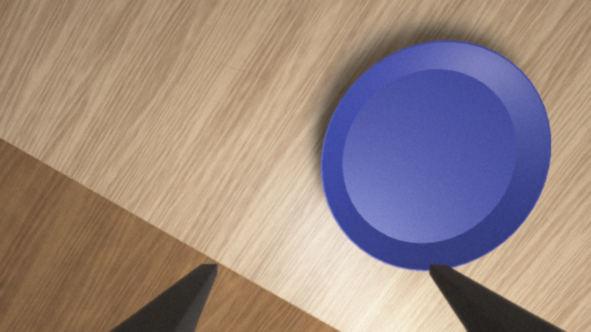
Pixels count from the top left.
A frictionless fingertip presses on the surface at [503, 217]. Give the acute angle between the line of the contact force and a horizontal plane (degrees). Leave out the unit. 55
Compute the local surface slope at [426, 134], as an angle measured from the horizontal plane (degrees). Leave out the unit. 0
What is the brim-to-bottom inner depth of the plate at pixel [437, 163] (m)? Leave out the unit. 0.01
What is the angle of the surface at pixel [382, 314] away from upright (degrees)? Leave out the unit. 90
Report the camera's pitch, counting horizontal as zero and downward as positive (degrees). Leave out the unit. 78
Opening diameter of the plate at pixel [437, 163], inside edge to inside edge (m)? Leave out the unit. 0.16
